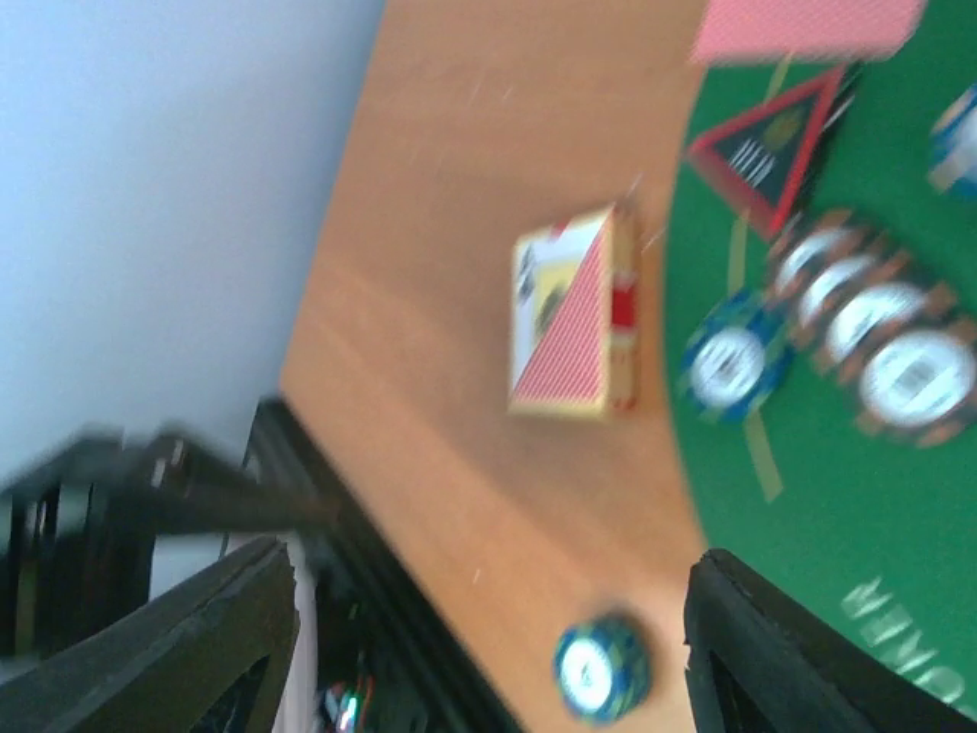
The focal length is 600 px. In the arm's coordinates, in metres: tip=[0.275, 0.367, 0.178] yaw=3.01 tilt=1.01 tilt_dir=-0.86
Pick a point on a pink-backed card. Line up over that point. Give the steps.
Pink-backed card: pixel (741, 31)
Going straight down, the gripper lands at: (870, 517)
Gap right in the picture ≈ -0.032 m
Gap up in the picture ≈ 0.198 m
Picture right, in the arm's axes = (cos(yaw), sin(yaw)) = (cos(3.01), sin(3.01)) = (-0.991, 0.131)
Picture up, in the arm's axes = (-sin(yaw), cos(yaw)) = (-0.131, -0.991)
Move = gap right * picture right + gap up * picture up = -0.032 * (-0.991, 0.131) + 0.198 * (-0.131, -0.991) = (0.006, -0.200) m
Target = tip + move = (0.275, 0.367) + (0.006, -0.200) = (0.281, 0.167) m
Length of the move = sqrt(0.006^2 + (-0.200)^2) = 0.200 m
Lined up before the move (within 0.02 m)? 0.200 >= 0.02, so no
